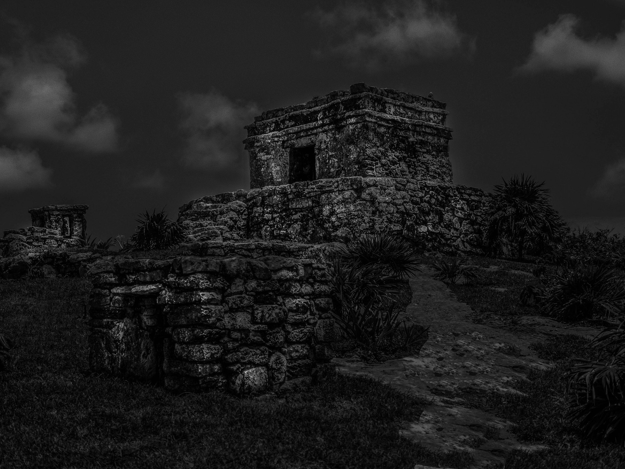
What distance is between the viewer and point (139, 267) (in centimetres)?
719

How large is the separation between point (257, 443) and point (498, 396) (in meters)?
3.69

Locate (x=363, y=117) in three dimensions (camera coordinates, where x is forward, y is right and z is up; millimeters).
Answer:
(17280, 1483, 3377)

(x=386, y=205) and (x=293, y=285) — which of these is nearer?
(x=293, y=285)

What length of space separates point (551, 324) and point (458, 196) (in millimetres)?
7125

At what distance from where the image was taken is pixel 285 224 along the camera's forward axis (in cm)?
1707

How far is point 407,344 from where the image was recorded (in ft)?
31.1

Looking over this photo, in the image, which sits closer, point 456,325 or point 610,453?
point 610,453

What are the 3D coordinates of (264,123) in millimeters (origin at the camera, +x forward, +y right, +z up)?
(19584, -1563, 3647)

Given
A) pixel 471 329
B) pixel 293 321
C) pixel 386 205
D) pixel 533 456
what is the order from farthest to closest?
pixel 386 205 > pixel 471 329 > pixel 293 321 > pixel 533 456

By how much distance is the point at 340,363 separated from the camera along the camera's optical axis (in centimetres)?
853

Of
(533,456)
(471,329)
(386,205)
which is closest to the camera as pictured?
(533,456)

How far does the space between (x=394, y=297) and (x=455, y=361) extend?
2.88m

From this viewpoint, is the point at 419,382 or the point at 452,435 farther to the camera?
the point at 419,382

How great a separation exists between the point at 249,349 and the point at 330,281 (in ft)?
14.3

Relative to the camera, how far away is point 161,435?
18.3ft

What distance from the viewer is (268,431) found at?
5.81 meters

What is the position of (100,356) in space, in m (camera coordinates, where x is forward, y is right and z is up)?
(7.25, -2.59, -1.49)

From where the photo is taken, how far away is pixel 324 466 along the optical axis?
528 cm

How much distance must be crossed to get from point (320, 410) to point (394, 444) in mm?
1015

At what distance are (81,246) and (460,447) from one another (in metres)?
18.8

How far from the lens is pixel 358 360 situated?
880 cm

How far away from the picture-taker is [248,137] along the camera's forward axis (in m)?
19.9
